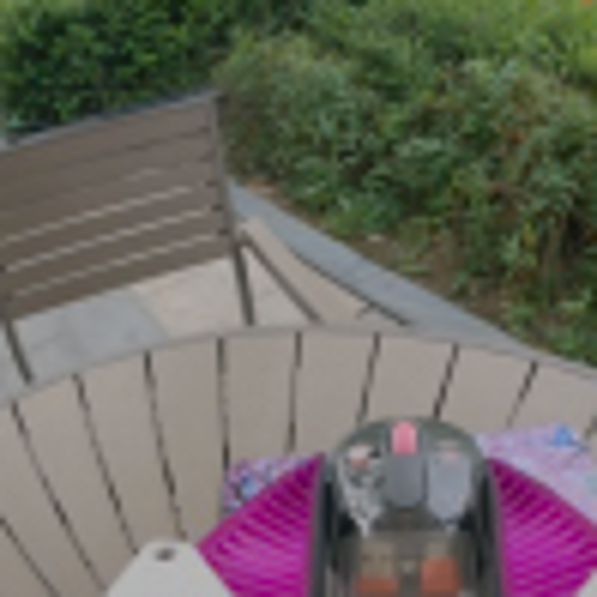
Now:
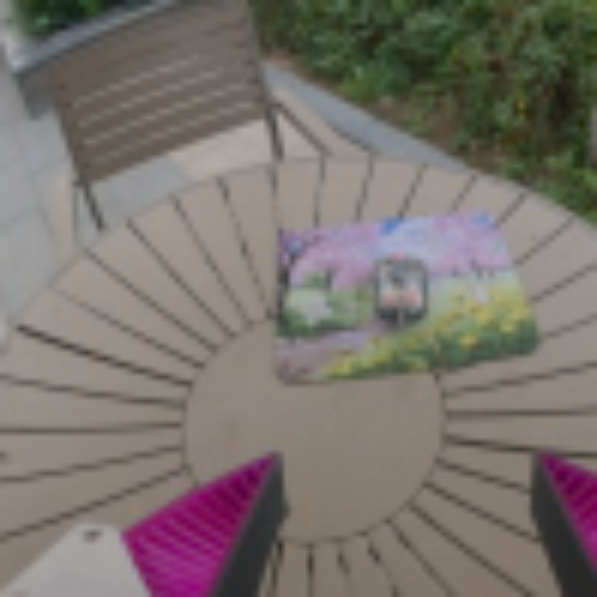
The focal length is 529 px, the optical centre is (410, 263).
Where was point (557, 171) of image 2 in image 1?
[572, 316]
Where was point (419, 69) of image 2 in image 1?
[411, 202]
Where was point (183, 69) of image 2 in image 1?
[130, 184]
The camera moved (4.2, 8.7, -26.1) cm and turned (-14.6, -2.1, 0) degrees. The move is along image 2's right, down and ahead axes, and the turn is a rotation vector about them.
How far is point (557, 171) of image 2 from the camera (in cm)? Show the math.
Same point in image 1: (572, 316)
Lens distortion: small
Without the rotation = (572, 316) rotated by (14.6, 2.1, 0) degrees = (595, 180)
Parallax in x = 595 - 557 = 38 px
Pixels from centre = 595 - 410 = 185 px
Depth = (focal length * move right - pixels from centre * move ahead) / parallax = (529 * 4.2 - 185 * (-26.1)) / 38 = (2221.8 - (-4828.5)) / 38 = 7050.3 / 38 = 185.5 cm
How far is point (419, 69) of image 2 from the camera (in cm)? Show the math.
Same point in image 1: (411, 202)
Lens distortion: too large to triangulate
Depth by eye ~ 232.8 cm
